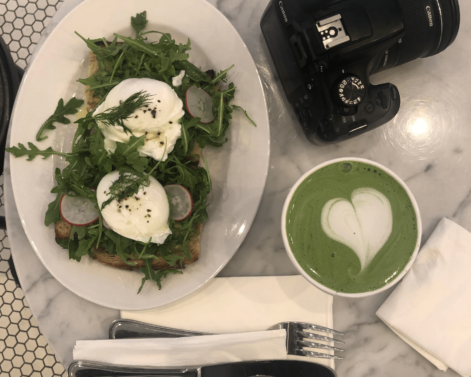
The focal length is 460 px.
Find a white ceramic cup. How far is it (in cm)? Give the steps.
Location: (302, 269)
Edges: (295, 184), (402, 276)
Apparent span = sqrt((402 - 295)^2 + (276 - 184)^2) = 141 px
True span: about 9.5 cm
Depth = focal length * true span / apparent span = 460 * 9.5 / 141 = 31.0 cm
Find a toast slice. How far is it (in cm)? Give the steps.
Location: (115, 258)
Edges: (90, 51), (154, 268)
Apparent span = sqrt((154 - 90)^2 + (268 - 51)^2) = 226 px
True span: about 18.1 cm
Depth = focal length * true span / apparent span = 460 * 18.1 / 226 = 36.8 cm
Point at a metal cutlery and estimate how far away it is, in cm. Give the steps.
Location: (292, 335)
Edges: (110, 327), (342, 341)
Apparent span = sqrt((342 - 110)^2 + (341 - 327)^2) = 232 px
True span: about 18.4 cm
Depth = focal length * true span / apparent span = 460 * 18.4 / 232 = 36.5 cm
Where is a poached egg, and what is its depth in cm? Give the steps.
Location: (145, 117)
Edges: (104, 99), (181, 132)
Apparent span = sqrt((181 - 104)^2 + (132 - 99)^2) = 84 px
True span: about 6.5 cm
Depth = focal length * true span / apparent span = 460 * 6.5 / 84 = 35.6 cm
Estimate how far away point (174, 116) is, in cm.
36.1
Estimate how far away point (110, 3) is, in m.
0.364
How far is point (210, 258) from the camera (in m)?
0.363
